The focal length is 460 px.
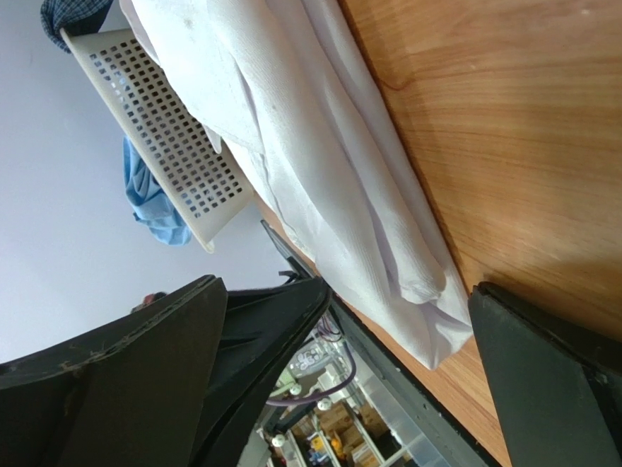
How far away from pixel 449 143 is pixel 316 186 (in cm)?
4.1

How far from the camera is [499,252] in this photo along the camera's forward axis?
123 millimetres

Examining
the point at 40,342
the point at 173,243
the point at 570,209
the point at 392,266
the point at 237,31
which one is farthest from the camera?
the point at 40,342

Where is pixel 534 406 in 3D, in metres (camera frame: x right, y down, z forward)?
(0.049, 0.038, 0.096)

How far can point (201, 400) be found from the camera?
12.9cm

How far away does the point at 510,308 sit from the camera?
0.113 metres

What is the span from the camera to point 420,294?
5.93 inches

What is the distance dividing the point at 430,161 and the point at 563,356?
0.067m

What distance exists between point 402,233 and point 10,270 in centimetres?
101.3

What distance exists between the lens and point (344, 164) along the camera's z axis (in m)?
0.136

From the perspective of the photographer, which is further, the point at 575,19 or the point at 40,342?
the point at 40,342

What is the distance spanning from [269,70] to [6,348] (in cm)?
109.5

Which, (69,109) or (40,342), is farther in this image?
(40,342)

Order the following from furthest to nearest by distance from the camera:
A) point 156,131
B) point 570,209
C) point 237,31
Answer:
1. point 156,131
2. point 237,31
3. point 570,209

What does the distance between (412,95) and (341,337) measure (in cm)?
60.5

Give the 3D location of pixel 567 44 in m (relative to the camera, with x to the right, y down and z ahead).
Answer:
(0.040, -0.029, 0.067)

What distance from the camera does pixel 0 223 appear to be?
0.915 metres

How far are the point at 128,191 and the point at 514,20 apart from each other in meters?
0.697

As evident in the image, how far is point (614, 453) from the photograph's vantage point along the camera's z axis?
6.5 cm

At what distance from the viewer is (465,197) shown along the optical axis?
123 mm

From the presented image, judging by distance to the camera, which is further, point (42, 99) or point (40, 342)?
point (40, 342)

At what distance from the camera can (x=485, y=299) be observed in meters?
0.131

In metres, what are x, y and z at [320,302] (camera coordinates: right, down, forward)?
(0.005, 0.031, 0.205)
